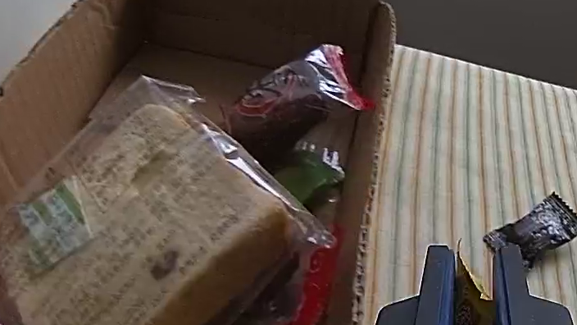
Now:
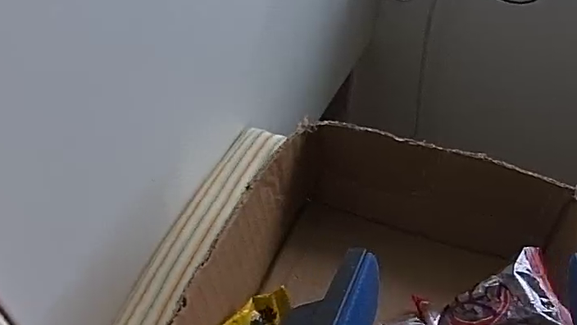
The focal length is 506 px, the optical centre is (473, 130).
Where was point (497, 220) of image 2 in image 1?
[312, 38]
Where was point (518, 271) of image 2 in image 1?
[309, 60]
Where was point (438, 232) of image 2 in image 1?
[259, 58]
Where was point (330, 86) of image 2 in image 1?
out of view
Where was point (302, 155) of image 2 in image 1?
out of view
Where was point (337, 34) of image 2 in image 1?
out of view
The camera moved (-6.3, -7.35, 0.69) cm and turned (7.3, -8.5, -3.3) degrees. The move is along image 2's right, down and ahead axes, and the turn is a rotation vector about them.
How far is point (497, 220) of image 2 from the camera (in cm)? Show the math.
Same point in image 1: (312, 38)
Lens distortion: too large to triangulate
Depth by eye ≈ 29.1 cm
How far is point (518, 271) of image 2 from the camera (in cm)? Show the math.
Same point in image 1: (309, 60)
Lens distortion: too large to triangulate
Depth by eye ≈ 23.6 cm
